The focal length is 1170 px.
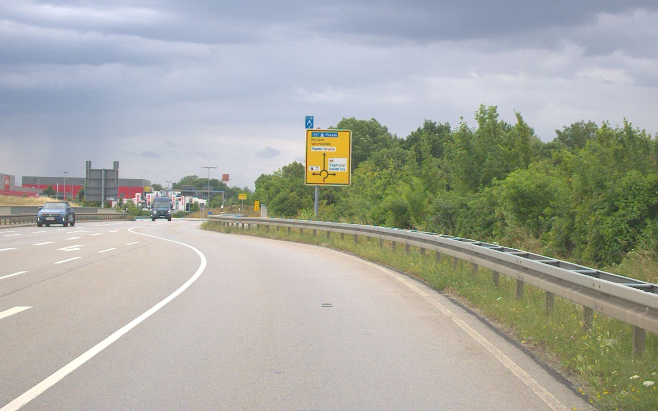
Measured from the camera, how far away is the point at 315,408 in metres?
8.48

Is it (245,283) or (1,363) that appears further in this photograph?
(245,283)

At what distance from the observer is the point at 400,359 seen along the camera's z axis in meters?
11.0

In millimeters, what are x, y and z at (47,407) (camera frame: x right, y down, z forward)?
(-1999, 1467, 8402)

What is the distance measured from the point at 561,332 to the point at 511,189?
964 inches

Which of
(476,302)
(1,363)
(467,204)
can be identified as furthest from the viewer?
(467,204)

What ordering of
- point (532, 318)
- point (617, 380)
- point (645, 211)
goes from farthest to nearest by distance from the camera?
point (645, 211) > point (532, 318) > point (617, 380)

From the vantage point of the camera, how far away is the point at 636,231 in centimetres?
2468

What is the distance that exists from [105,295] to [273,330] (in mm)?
5461

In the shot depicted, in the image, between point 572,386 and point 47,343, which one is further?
point 47,343

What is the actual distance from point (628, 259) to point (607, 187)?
174 centimetres

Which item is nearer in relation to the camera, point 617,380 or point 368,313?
point 617,380

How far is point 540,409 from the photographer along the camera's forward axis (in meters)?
8.40

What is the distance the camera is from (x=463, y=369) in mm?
10381

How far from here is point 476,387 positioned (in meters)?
9.37

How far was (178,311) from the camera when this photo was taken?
15.5m

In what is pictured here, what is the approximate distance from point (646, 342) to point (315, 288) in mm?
9360

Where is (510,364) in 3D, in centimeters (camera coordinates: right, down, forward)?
(166, 147, 1064)

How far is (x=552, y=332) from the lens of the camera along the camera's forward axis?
480 inches

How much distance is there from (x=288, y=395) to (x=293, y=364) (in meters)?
1.76

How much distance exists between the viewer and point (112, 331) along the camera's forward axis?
1320cm

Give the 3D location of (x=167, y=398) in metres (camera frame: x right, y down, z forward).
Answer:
(-1.21, 1.48, 8.89)

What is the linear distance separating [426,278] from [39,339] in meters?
10.6
